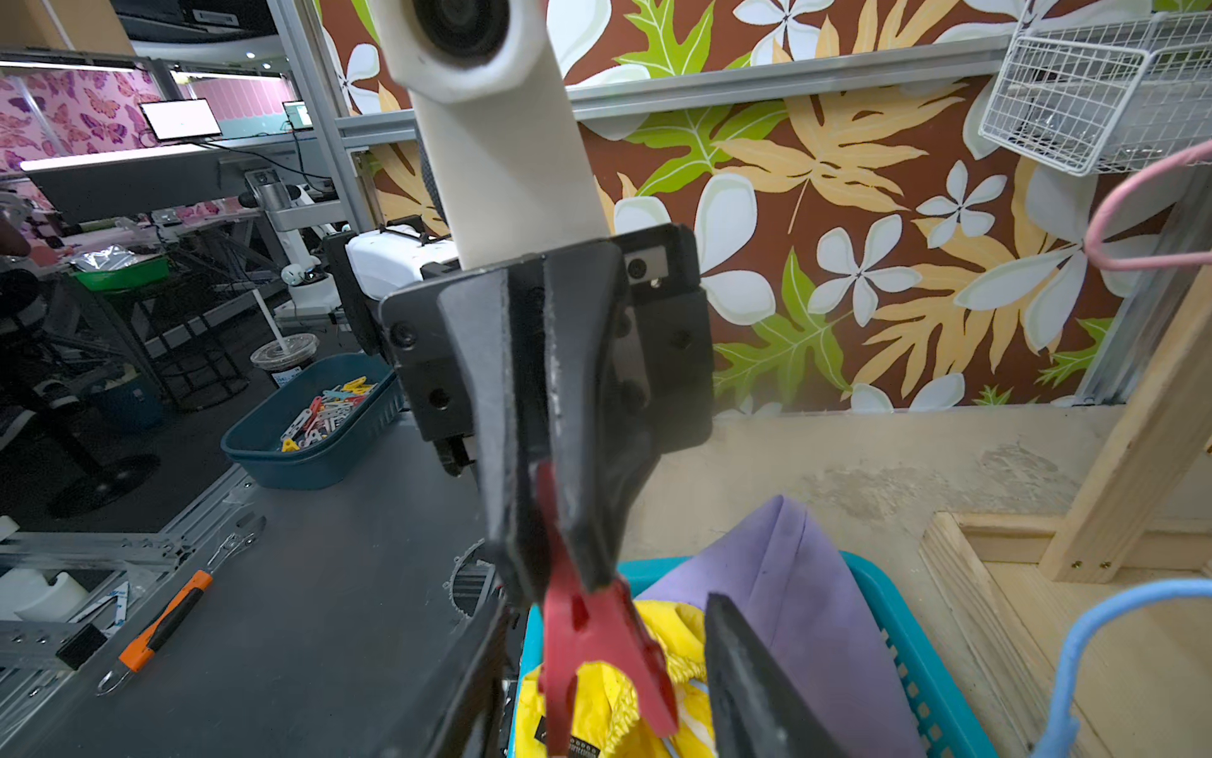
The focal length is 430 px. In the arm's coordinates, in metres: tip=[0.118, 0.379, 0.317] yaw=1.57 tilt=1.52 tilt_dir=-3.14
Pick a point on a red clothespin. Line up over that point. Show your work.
Red clothespin: at (591, 637)
Spot straight below the gripper: (606, 620)
Gap right in the image ≈ -0.002 m
Gap up in the image ≈ -0.011 m
Image right, in the arm's axes = (cos(yaw), sin(yaw)) = (cos(1.57), sin(1.57)) = (0.001, 1.000)
Image up, in the arm's axes = (-sin(yaw), cos(yaw)) = (-1.000, 0.001)
Move = gap right × image right + gap up × image up = -0.002 × (0.001, 1.000) + (-0.011) × (-1.000, 0.001) = (0.011, -0.002) m
New position = tip + move = (0.118, 0.379) + (0.011, -0.002) = (0.129, 0.377) m
Length of the move = √(0.011² + (-0.002)²) = 0.011 m
Lined up before moving (within 0.02 m)? 0.011 < 0.02, so yes
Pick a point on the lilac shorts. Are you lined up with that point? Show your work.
Lilac shorts: at (788, 592)
Spot straight below the gripper: (606, 620)
Gap right in the image ≈ 0.107 m
Gap up in the image ≈ 0.125 m
Image right, in the arm's axes = (cos(yaw), sin(yaw)) = (cos(1.57), sin(1.57)) = (0.001, 1.000)
Image up, in the arm's axes = (-sin(yaw), cos(yaw)) = (-1.000, 0.001)
Move = gap right × image right + gap up × image up = 0.107 × (0.001, 1.000) + 0.125 × (-1.000, 0.001) = (-0.125, 0.107) m
New position = tip + move = (0.118, 0.379) + (-0.125, 0.107) = (-0.007, 0.486) m
Length of the move = √((-0.125)² + 0.107²) = 0.165 m
Lined up (within 0.02 m)? 0.165 ≥ 0.02, so no
